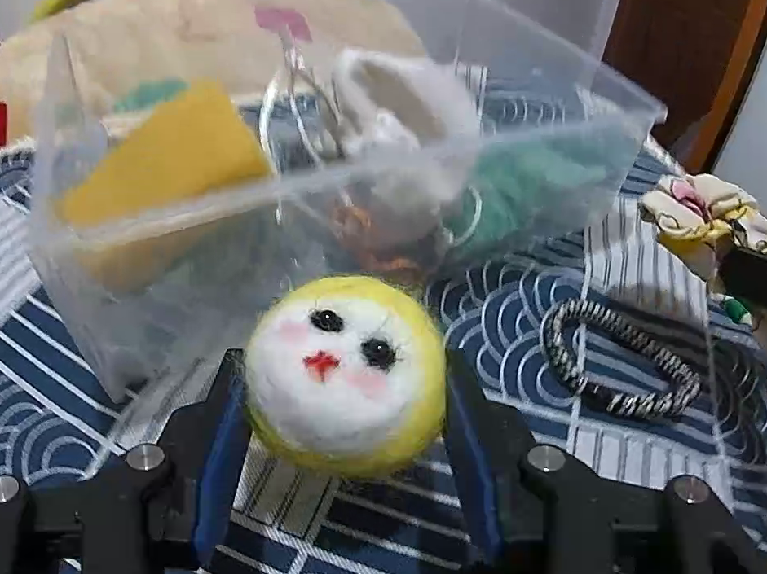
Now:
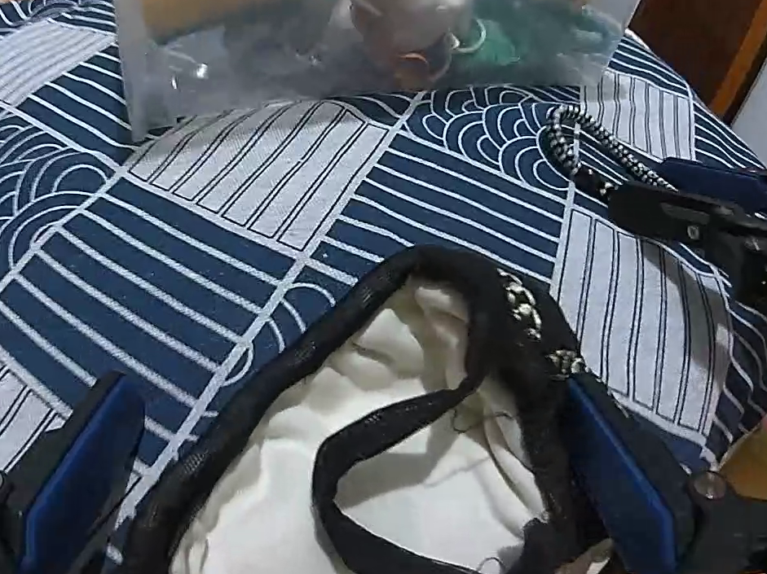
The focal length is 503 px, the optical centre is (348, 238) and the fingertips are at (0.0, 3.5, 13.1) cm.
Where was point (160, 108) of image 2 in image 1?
[134, 361]
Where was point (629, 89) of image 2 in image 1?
[636, 221]
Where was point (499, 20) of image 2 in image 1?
[496, 180]
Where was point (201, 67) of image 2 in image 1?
[172, 314]
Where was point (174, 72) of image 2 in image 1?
[144, 321]
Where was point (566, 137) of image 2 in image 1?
[569, 352]
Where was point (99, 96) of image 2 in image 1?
[69, 336]
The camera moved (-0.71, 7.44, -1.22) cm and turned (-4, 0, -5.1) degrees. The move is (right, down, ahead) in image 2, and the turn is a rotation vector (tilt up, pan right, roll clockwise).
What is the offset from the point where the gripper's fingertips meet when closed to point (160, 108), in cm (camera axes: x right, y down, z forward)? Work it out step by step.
In image 1: (134, 361)
Lens distortion: too large to triangulate
Depth by eye ≈ 17.1 cm
Right of the camera ≈ -6.9 cm
Down from the camera ≈ -4.8 cm
Offset = (right, down, depth) - fingertips = (-6.9, -4.8, 17.1) - (0.0, 3.5, 13.1) = (-6.9, -8.3, 4.0) cm
If I closed now, would that point be between the fingertips? no
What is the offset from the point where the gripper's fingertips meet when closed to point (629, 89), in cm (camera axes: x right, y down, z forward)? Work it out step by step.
In image 1: (636, 221)
Lens distortion: too large to triangulate
Depth by eye ≈ 25.4 cm
Right of the camera ≈ 16.6 cm
Down from the camera ≈ -8.8 cm
Offset = (right, down, depth) - fingertips = (16.6, -8.8, 25.4) - (0.0, 3.5, 13.1) = (16.6, -12.3, 12.3) cm
If I closed now, would that point be between the fingertips? no
